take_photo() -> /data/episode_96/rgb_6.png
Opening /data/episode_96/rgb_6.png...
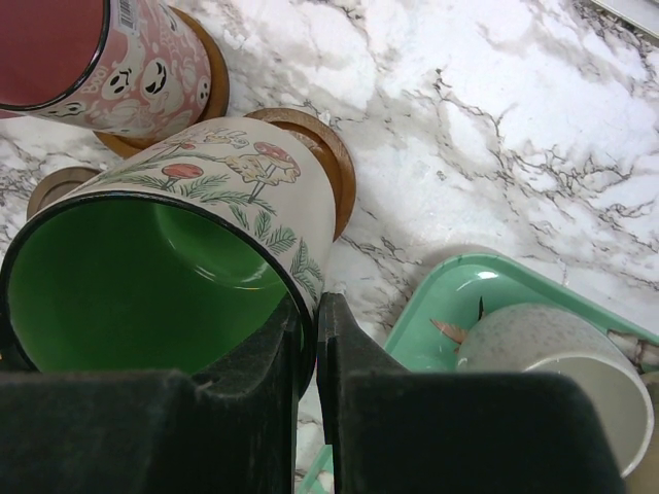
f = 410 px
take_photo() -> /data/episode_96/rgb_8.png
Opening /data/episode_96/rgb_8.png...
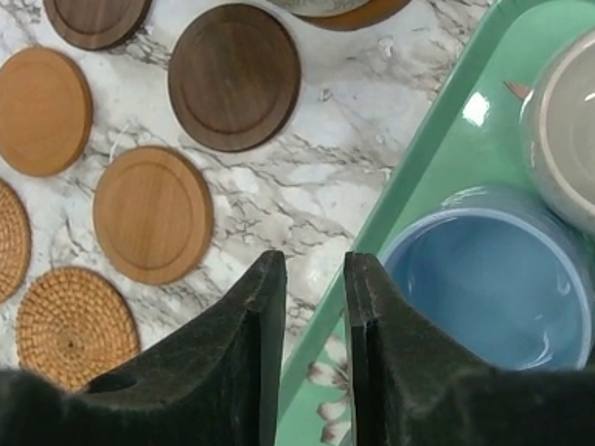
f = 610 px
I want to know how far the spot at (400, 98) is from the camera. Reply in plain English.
The spot at (400, 98) has a depth from the camera of 33.6 centimetres.

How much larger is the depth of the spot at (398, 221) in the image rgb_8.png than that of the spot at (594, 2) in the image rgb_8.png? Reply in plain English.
From the viewpoint, the spot at (398, 221) in the image rgb_8.png is farther than the spot at (594, 2) in the image rgb_8.png by approximately 5.4 centimetres.

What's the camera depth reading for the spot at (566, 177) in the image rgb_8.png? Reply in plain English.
The distance from the camera to the spot at (566, 177) in the image rgb_8.png is 22.4 centimetres.

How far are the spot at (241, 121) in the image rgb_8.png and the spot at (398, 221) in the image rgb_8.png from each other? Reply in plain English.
A straight line from the spot at (241, 121) in the image rgb_8.png to the spot at (398, 221) in the image rgb_8.png would be 11.3 centimetres long.

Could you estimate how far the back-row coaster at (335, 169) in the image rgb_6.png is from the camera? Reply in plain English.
Along the camera's viewing axis, the back-row coaster at (335, 169) in the image rgb_6.png is 27.8 centimetres out.

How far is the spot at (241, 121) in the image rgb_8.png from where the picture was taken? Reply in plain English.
The camera sees the spot at (241, 121) in the image rgb_8.png at a depth of 37.0 centimetres.

